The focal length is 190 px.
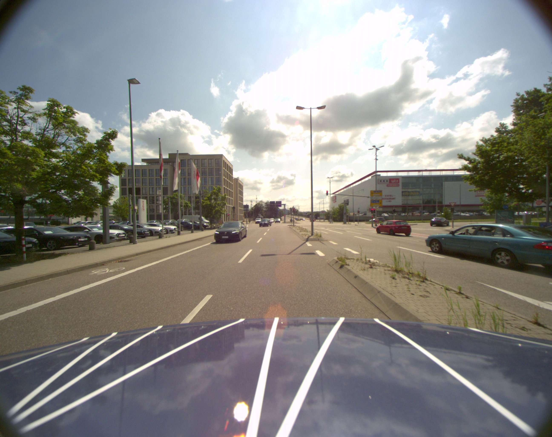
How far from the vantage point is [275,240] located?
1491 centimetres

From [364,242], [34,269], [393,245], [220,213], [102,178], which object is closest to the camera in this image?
[34,269]

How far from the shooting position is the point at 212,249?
11355 mm

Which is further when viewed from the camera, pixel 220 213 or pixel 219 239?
pixel 220 213

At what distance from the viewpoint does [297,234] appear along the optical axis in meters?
17.8

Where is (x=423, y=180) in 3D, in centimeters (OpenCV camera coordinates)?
(3438, -940, 4562)

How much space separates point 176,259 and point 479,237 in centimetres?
1236

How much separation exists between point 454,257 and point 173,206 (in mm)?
46782

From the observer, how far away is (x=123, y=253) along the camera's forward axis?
9803 mm

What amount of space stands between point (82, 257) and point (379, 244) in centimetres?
1574

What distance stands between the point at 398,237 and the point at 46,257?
2206 centimetres

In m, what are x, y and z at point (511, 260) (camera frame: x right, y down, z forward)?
(7.28, 1.24, 6.02)

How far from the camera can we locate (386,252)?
9.52 m

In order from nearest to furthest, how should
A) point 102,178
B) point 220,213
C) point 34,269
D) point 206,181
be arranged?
point 34,269 < point 102,178 < point 220,213 < point 206,181

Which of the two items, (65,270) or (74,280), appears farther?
(65,270)

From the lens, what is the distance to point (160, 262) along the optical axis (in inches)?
327

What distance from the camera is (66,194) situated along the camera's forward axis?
989 centimetres

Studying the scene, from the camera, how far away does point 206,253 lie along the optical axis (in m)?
9.88

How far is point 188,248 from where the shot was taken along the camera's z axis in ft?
40.1

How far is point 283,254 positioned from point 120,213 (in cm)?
4640

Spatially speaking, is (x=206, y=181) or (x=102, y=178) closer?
(x=102, y=178)

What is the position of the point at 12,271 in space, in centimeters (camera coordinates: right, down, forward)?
(-886, 170, 648)

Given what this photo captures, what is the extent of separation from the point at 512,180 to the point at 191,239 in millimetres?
32533
